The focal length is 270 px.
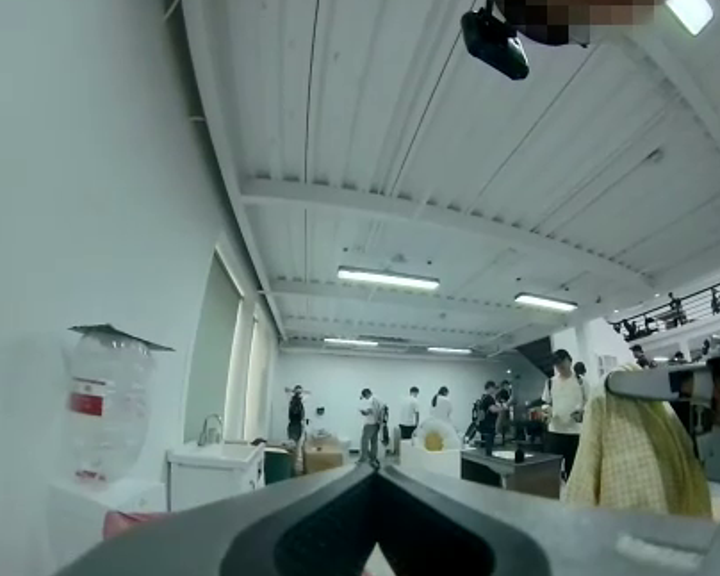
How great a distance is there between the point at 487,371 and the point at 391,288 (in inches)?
110.78

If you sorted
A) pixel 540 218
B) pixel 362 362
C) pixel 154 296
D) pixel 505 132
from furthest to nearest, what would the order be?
1. pixel 362 362
2. pixel 540 218
3. pixel 505 132
4. pixel 154 296

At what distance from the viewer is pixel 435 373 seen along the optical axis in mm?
4806

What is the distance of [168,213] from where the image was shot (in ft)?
4.497

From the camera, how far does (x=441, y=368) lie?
484.8 cm

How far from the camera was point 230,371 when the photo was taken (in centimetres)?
302.2

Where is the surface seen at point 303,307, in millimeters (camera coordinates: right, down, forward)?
(-943, 318, 4458)

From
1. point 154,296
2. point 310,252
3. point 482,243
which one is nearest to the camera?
point 154,296

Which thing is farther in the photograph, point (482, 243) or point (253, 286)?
point (253, 286)

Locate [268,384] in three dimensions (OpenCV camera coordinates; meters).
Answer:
(-1.609, 1.632, 4.320)

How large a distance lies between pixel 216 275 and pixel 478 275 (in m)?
3.185

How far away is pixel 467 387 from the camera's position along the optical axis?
474.6 cm

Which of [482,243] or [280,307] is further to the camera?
[280,307]

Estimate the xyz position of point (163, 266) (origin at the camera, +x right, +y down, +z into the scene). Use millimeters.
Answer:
(-1114, -154, 1359)

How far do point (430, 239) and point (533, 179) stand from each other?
3.936ft

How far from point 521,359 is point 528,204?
13.557 ft

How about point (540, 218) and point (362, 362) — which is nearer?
point (540, 218)

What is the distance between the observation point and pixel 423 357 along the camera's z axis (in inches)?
192.76

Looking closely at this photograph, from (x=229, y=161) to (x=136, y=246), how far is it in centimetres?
94.3

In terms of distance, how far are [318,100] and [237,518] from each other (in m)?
1.996

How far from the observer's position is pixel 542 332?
4411 millimetres

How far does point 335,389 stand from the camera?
4.629 m

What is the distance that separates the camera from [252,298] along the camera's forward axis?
3553 millimetres
